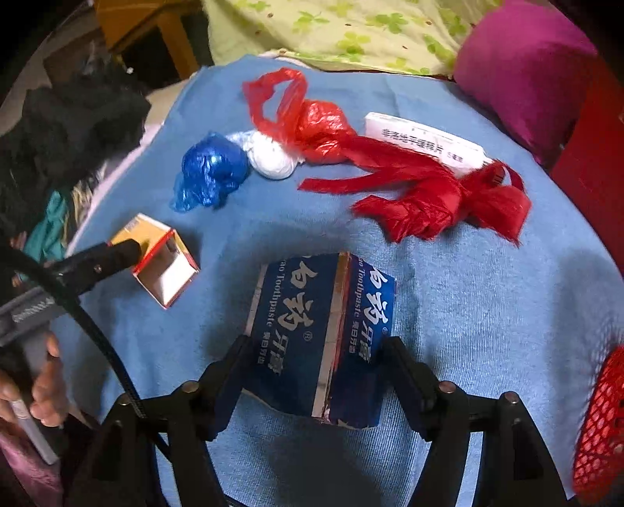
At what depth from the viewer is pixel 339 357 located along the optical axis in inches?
3.75

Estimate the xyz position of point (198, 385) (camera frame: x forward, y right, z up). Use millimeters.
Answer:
(71, -42, -40)

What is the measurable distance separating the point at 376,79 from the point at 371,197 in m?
0.399

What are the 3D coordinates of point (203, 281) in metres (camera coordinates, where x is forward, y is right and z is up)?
(0.168, -0.086, -0.006)

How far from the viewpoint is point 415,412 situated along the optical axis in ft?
0.229

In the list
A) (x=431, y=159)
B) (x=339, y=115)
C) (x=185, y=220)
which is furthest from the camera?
(x=185, y=220)

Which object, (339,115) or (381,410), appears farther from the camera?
(339,115)

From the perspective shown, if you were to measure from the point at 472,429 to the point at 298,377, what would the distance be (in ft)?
0.247

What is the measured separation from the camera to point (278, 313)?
11.8 cm

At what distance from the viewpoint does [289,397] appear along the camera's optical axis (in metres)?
0.095

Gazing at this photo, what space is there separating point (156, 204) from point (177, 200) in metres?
0.047

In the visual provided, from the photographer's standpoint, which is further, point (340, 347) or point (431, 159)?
point (431, 159)

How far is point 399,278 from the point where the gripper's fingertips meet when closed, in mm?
61

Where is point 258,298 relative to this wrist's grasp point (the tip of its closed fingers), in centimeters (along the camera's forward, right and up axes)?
(0.1, -3.3, 2.3)

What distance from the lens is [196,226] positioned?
0.660 feet

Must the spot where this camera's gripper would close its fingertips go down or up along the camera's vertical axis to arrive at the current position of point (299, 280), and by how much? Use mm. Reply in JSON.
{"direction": "up", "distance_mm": 33}

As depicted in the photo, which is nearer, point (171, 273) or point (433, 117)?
point (171, 273)

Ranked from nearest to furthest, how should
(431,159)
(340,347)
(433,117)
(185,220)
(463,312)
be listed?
(340,347)
(463,312)
(431,159)
(185,220)
(433,117)

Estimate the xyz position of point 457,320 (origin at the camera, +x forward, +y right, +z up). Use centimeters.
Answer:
(12.0, 8.2, -2.7)

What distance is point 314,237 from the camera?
0.559ft

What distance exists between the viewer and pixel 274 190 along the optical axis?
0.204 metres

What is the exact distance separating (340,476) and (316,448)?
0.022m

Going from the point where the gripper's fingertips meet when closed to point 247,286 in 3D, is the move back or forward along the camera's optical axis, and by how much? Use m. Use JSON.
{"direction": "forward", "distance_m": 0.031}

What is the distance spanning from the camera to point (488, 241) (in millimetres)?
141

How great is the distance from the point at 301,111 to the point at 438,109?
0.242 meters

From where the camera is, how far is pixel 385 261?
0.148m

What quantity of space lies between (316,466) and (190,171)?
248 millimetres
